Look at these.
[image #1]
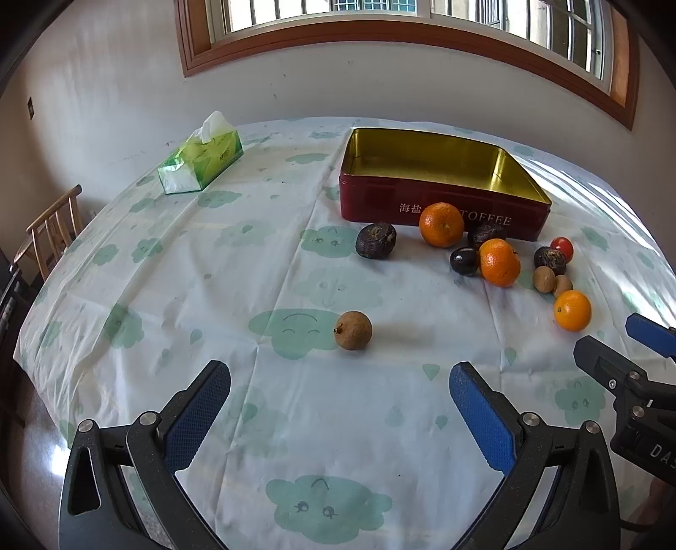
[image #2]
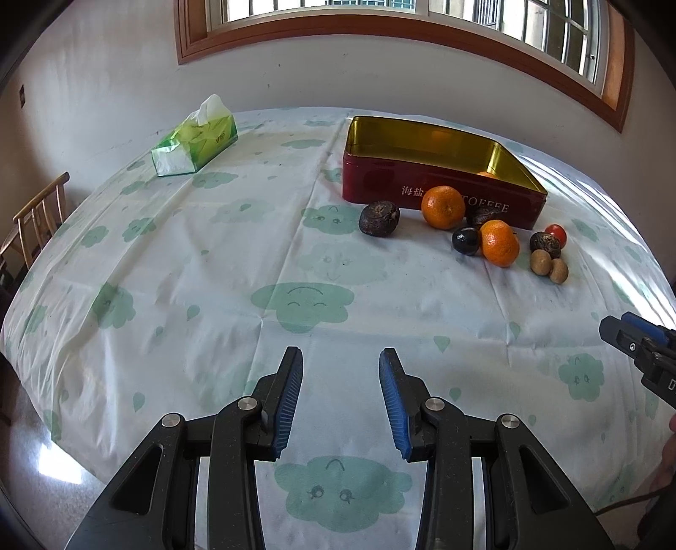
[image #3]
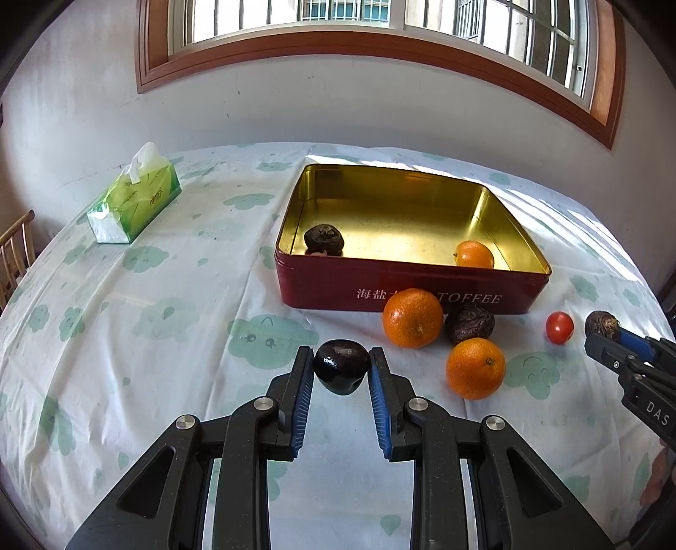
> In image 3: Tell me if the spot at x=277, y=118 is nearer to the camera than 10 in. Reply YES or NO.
NO
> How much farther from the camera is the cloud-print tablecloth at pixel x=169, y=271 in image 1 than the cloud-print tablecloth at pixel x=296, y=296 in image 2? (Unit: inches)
1.9 in
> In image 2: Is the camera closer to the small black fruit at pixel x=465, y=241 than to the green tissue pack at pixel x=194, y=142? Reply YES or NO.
YES
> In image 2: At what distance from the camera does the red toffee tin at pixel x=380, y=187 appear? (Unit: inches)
9.3 in
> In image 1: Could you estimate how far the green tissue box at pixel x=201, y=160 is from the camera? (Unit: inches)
12.5 in
